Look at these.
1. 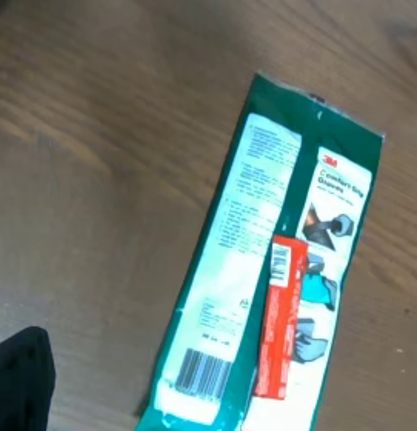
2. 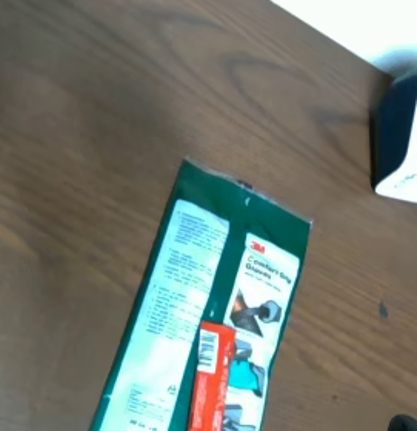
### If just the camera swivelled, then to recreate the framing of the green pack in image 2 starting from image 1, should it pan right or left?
right

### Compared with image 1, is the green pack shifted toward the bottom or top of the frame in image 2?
bottom

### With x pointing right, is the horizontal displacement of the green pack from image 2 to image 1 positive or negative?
positive

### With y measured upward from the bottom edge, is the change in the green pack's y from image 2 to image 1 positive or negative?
positive

